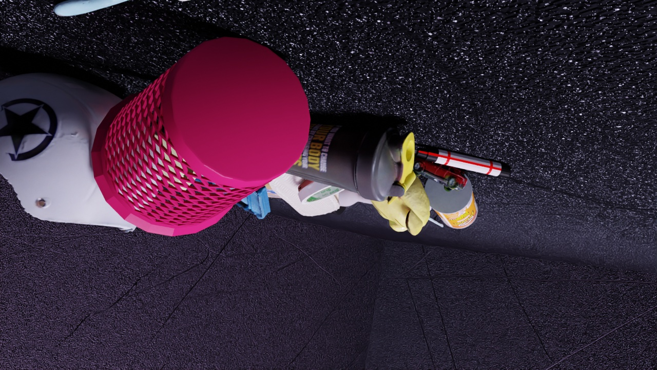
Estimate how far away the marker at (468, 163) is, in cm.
65.9
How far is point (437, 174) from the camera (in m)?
0.705
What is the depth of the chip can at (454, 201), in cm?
84.8
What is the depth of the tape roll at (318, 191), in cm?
76.3
